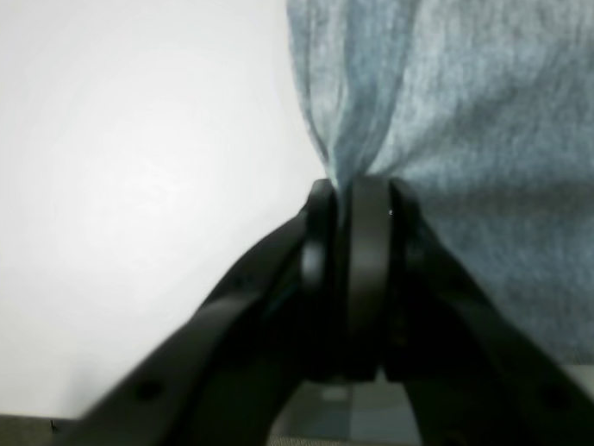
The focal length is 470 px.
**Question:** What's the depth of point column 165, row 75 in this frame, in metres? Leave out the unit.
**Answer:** 0.140

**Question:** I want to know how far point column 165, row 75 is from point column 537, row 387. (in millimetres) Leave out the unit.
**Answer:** 124

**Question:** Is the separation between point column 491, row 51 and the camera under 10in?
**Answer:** yes

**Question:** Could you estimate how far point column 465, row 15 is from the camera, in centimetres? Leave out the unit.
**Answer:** 12.9

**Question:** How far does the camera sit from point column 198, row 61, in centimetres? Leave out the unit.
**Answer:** 13.8

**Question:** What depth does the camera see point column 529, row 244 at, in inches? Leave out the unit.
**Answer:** 5.4

